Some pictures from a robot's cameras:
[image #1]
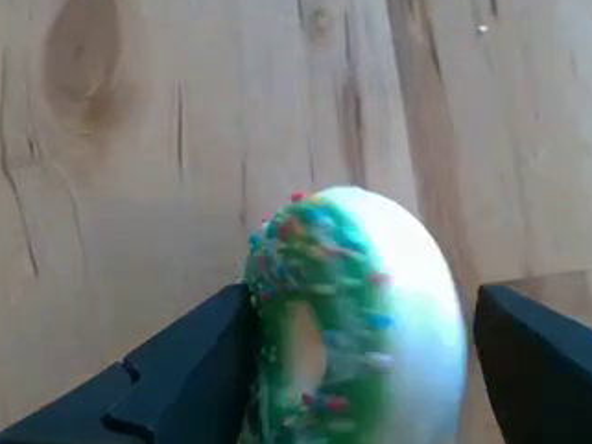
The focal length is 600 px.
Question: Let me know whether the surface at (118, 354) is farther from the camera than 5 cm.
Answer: Yes

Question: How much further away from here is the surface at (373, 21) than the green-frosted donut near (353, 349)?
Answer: About 3.2 cm.

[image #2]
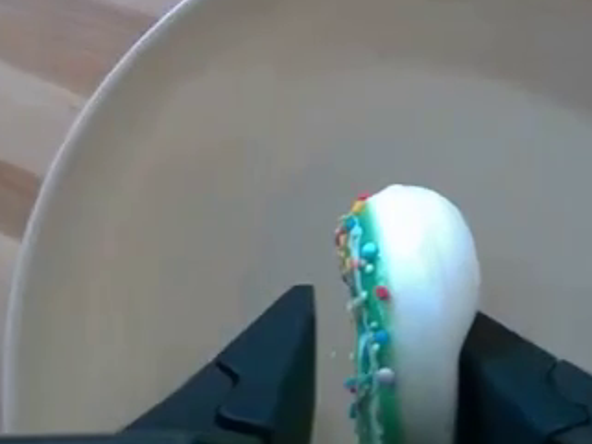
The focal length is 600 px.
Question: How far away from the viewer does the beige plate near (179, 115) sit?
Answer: Roughly 14.7 cm from the viewpoint.

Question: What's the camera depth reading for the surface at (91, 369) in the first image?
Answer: 11.6 cm from the camera.

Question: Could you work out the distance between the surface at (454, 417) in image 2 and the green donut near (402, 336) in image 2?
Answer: 1.3 cm or so.

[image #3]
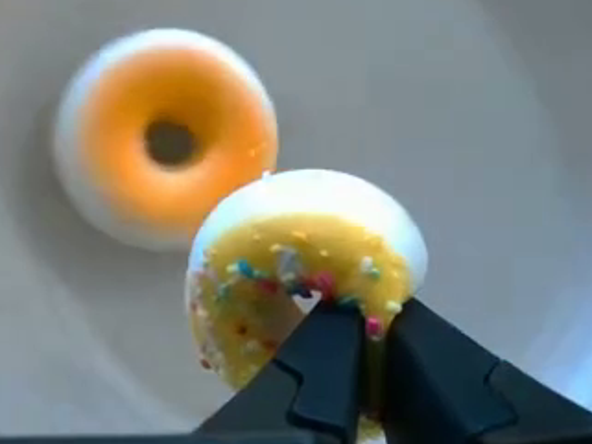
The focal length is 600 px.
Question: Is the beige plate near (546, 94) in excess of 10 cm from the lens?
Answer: Yes

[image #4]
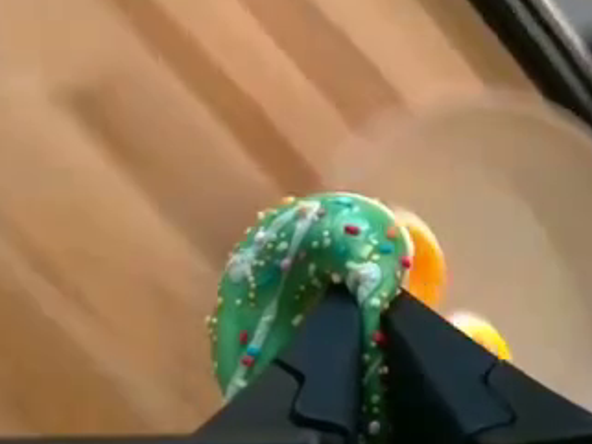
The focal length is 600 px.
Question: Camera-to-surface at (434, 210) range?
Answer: Estimated at 28.0 cm.

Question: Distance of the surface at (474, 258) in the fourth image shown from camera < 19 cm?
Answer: No

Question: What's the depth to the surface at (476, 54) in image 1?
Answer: The camera is 11.8 cm from the surface at (476, 54) in image 1.

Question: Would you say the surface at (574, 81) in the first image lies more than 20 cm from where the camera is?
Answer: No

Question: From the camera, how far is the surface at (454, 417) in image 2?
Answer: Around 8.0 cm.

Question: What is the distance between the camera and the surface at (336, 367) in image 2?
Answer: 14.1 cm, roughly.

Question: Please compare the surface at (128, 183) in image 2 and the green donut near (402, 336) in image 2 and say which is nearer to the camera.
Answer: The green donut near (402, 336) in image 2, I think.

